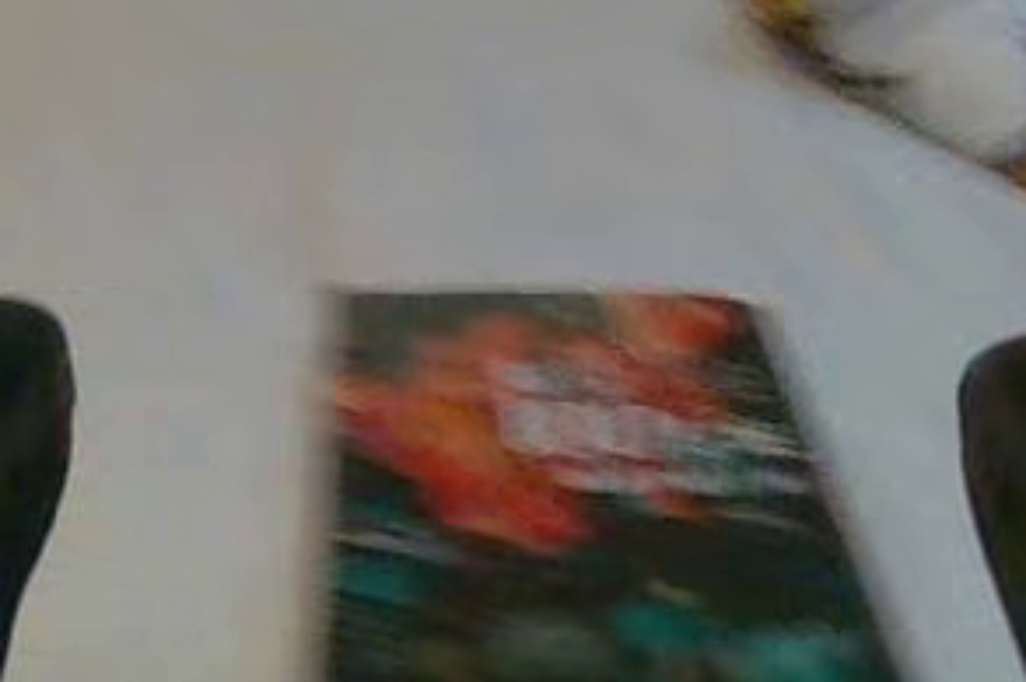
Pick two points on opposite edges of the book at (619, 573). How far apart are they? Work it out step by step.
Actual span ≈ 13.5 cm
Opposite edges: (330, 573), (859, 573)
Span in pixels = 859 - 330 = 529 px
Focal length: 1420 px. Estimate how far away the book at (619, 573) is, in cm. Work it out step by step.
Distance = focal length × actual span / span in pixels = 1420 × 13.5 / 529 = 36.2 cm
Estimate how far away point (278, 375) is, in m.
0.44
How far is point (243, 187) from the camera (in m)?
0.56
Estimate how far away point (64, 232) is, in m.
0.52
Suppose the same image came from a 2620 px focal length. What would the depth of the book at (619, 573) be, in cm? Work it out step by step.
Distance = focal length × actual span / span in pixels = 2620 × 13.5 / 529 = 66.9 cm
